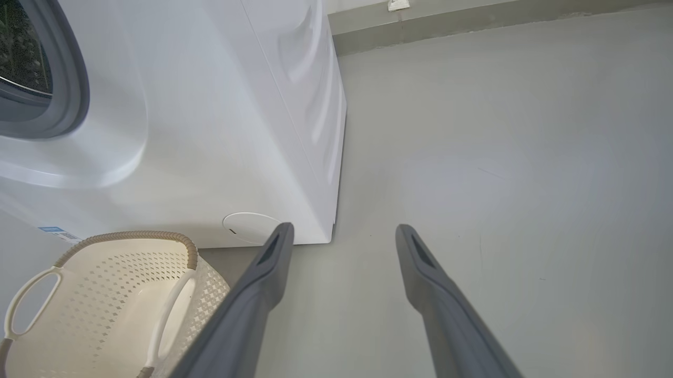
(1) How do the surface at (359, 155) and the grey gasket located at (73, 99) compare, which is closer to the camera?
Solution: The grey gasket located at (73, 99)
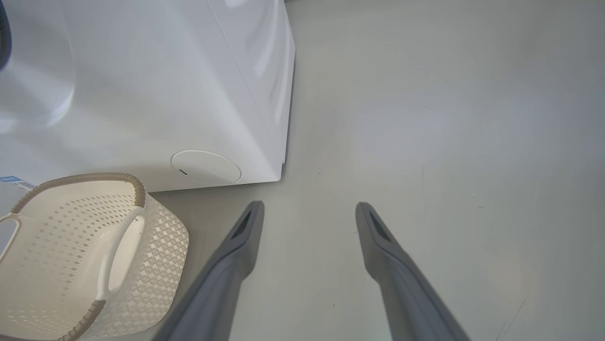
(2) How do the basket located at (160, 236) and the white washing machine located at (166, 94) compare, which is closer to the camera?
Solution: The white washing machine
